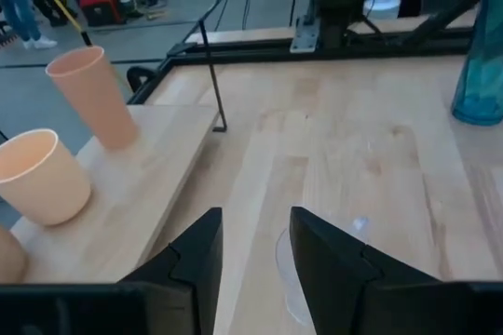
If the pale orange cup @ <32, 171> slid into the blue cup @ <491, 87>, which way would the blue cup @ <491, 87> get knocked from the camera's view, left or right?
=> right
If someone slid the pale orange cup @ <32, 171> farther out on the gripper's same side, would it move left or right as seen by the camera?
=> left
